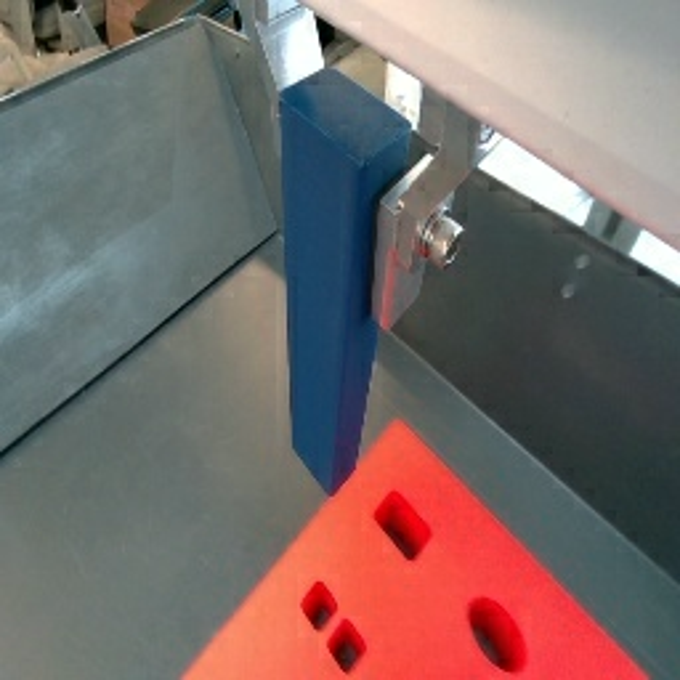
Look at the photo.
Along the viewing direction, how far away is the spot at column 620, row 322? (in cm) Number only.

29.4

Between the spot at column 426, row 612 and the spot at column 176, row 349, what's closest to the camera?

spot at column 426, row 612

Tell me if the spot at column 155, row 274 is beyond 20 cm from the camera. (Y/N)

Y.

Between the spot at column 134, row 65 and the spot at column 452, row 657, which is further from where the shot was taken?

spot at column 134, row 65

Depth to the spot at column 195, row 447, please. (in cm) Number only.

37.9

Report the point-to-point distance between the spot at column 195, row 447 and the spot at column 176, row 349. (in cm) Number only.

9.5

